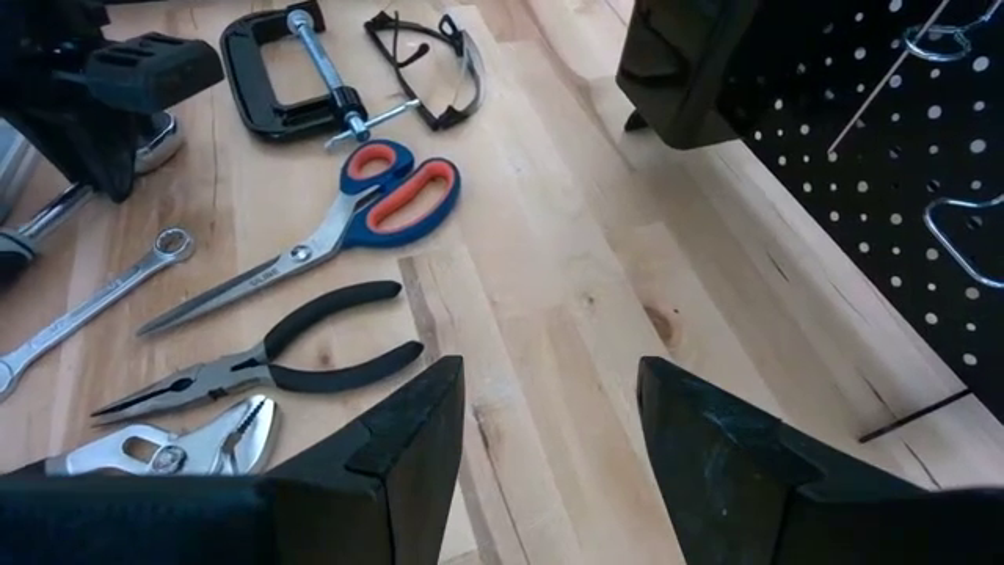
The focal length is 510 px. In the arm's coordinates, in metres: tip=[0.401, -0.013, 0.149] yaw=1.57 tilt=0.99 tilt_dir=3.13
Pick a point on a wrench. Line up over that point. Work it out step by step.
Wrench: at (173, 250)
Going straight down, the gripper lands at: (519, 518)
Gap right in the image ~ -0.201 m
Gap up in the image ~ 0.137 m
Image right, in the arm's axes = (cos(yaw), sin(yaw)) = (cos(1.57), sin(1.57)) = (0.001, 1.000)
Image up, in the arm's axes = (-sin(yaw), cos(yaw)) = (-1.000, 0.001)
Move = gap right * image right + gap up * image up = -0.201 * (0.001, 1.000) + 0.137 * (-1.000, 0.001) = (-0.137, -0.201) m
Goal = tip + move = (0.401, -0.013) + (-0.137, -0.201) = (0.264, -0.214) m
Distance to move = sqrt((-0.137)**2 + (-0.201)**2) = 0.243 m
Lined up already (within 0.02 m)? 0.243 >= 0.02, so no
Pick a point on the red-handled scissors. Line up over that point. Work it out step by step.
Red-handled scissors: at (374, 195)
Going straight down, the gripper lands at: (519, 518)
Gap right in the image ~ -0.092 m
Gap up in the image ~ 0.186 m
Image right, in the arm's axes = (cos(yaw), sin(yaw)) = (cos(1.57), sin(1.57)) = (0.001, 1.000)
Image up, in the arm's axes = (-sin(yaw), cos(yaw)) = (-1.000, 0.001)
Move = gap right * image right + gap up * image up = -0.092 * (0.001, 1.000) + 0.186 * (-1.000, 0.001) = (-0.186, -0.092) m
Goal = tip + move = (0.401, -0.013) + (-0.186, -0.092) = (0.215, -0.105) m
Distance to move = sqrt((-0.186)**2 + (-0.092)**2) = 0.208 m
Lined up already (within 0.02 m)? 0.208 >= 0.02, so no
